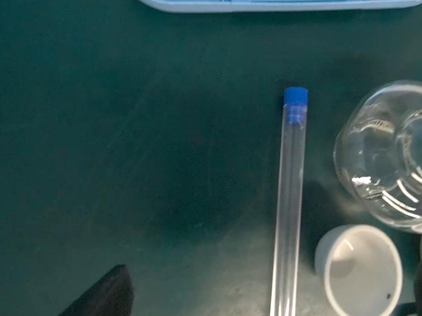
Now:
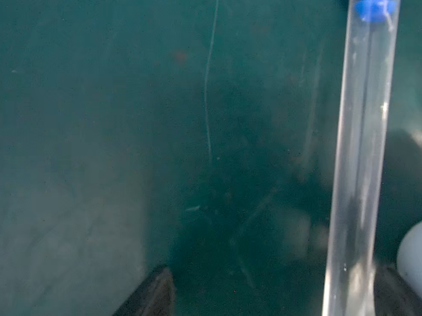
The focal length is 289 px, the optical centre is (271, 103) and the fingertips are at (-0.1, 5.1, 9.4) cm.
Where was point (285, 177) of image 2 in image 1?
[252, 205]
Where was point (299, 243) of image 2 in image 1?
[260, 238]
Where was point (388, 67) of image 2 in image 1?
[302, 147]
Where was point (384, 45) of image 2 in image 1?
[300, 136]
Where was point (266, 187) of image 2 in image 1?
[241, 210]
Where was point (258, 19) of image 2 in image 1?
[237, 122]
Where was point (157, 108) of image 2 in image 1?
[183, 167]
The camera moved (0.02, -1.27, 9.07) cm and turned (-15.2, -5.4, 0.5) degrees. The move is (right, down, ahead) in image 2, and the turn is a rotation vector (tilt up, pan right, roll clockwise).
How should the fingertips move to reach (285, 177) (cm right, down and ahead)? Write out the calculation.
Same point in image 1: (252, 205)
Lens distortion: small, but non-square pixels can throw off triangulation
Depth by eye ≈ 9.8 cm
Right of the camera = (x − centre x) × depth ÷ focal length = (285 − 271) × 9.8 ÷ 289 = 0.5 cm
Down from the camera = (y − centre y) × depth ÷ focal length = (177 − 103) × 9.8 ÷ 289 = 2.5 cm
Offset = (right, down, depth) − fingertips = (0.5, 2.5, 9.8) − (-0.1, 5.1, 9.4) = (0.6, -2.6, 0.4) cm
If I closed now, would that point be between the fingertips? no
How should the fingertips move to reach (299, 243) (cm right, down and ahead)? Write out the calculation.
Same point in image 1: (260, 238)
Lens distortion: small
With the camera's turn undone = (260, 238) rotated by (15.2, 5.4, -0.5) degrees = (288, 153)
Disparity in y = 153 − 243 = -90 px
Pixels from centre = 153 − 103 = 50 px
Depth = (focal length × move down − pixels from centre × move ahead) ÷ disparity = (289 × (-1.27) − 50 × 9.07) ÷ (-90) = (-367.03 − 453.5) ÷ (-90) = -820.53 ÷ (-90) = 9.1 cm
Right of the camera ≈ 0.9 cm
Down from the camera ≈ 4.1 cm
Offset = (right, down, depth) − fingertips = (0.9, 4.1, 9.1) − (-0.1, 5.1, 9.4) = (1.0, -1.0, -0.3) cm
If I closed now, would that point be between the fingertips? yes
